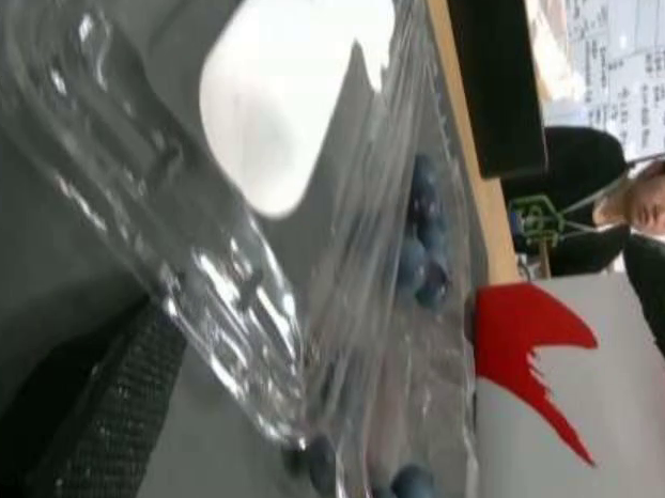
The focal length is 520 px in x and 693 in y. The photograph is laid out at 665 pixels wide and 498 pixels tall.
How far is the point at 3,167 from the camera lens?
0.09 metres

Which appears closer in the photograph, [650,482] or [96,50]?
[96,50]

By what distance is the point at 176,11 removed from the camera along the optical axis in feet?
0.44

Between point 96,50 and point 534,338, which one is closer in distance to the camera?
point 96,50

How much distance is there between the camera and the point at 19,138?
9.4 centimetres

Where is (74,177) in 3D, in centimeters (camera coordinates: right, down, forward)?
(-5.0, -1.0, 10.4)

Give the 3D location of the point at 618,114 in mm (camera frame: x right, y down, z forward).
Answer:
(1531, -537, 2670)

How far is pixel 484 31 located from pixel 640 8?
2.31 m

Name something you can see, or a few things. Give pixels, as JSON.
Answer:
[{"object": "white sticker", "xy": [291, 103]}]

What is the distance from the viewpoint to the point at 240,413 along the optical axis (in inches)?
5.68

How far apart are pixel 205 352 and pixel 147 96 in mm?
49

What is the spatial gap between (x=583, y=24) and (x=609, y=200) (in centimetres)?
97.3

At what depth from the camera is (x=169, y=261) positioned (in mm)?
125

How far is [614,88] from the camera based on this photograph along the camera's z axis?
102.06 inches

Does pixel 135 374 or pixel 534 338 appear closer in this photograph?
pixel 135 374

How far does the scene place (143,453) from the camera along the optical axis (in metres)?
0.10

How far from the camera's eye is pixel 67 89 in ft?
0.34

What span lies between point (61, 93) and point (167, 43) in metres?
0.03
